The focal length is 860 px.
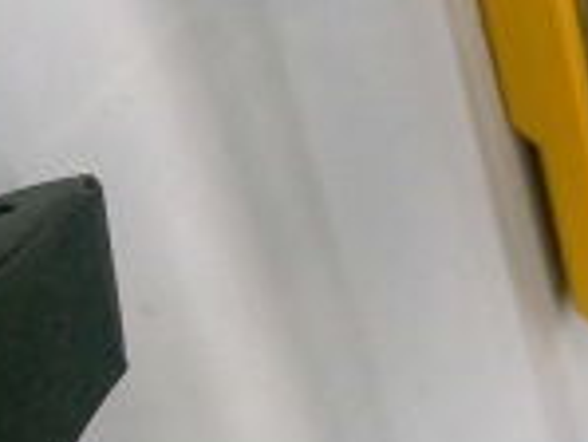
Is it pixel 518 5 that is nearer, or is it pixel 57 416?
pixel 57 416

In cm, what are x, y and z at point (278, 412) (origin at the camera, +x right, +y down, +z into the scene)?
(-0.2, 3.3, 15.3)

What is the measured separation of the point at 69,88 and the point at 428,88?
112 mm

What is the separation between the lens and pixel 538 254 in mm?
268

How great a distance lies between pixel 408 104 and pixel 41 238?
0.451 ft

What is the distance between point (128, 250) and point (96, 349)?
0.041m

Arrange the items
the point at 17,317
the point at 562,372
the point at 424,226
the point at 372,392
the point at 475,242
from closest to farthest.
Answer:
the point at 17,317 → the point at 372,392 → the point at 424,226 → the point at 475,242 → the point at 562,372

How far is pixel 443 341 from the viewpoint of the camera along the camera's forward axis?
209 millimetres

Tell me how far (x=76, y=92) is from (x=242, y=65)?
3.7 cm

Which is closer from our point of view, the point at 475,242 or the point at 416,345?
the point at 416,345

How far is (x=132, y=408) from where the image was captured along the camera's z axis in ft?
0.413

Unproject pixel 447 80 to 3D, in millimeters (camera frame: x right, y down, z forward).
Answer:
(41, -37, 221)

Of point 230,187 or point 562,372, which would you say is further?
point 562,372

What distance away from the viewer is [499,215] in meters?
0.244

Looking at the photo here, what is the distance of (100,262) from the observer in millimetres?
86

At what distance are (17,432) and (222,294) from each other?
0.070 meters

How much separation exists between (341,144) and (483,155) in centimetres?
7.5

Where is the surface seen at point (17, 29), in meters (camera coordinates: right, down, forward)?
(-0.033, -0.024, 0.114)

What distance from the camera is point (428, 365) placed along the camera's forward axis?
20.2cm

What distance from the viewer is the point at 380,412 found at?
0.182m

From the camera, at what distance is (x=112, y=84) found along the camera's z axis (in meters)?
0.127

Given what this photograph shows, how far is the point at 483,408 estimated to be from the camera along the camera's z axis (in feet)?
0.741

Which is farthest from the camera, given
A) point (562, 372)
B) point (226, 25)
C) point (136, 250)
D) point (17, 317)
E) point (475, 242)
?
point (562, 372)
